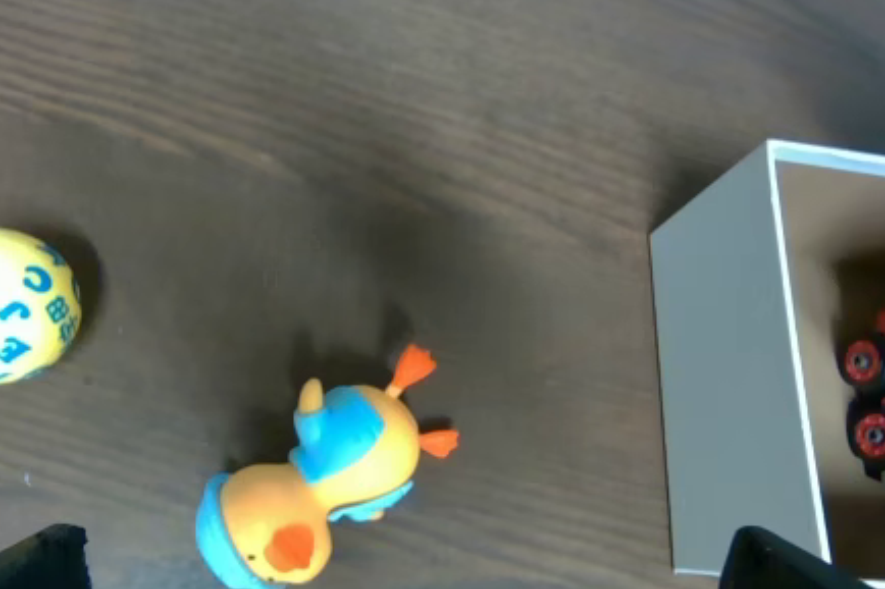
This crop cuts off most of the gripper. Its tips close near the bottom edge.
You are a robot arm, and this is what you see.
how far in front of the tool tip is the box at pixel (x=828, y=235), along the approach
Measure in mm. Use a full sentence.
The gripper's remaining advance to be level with the box at pixel (x=828, y=235) is 284mm.

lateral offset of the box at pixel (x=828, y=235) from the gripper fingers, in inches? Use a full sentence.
Compared with the fingertips, the box at pixel (x=828, y=235) sits off to the side by 9in right.

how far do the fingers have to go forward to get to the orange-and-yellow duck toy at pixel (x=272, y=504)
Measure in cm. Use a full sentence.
Along the tool axis, the orange-and-yellow duck toy at pixel (x=272, y=504) sits beyond the tool tip by 13cm.

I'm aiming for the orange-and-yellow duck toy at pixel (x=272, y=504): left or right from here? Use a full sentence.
The orange-and-yellow duck toy at pixel (x=272, y=504) lies to the gripper's left.

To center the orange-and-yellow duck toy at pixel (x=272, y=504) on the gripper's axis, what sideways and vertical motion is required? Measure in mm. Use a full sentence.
The alignment correction needed for the orange-and-yellow duck toy at pixel (x=272, y=504) in the gripper frame is 49mm left and 103mm down.

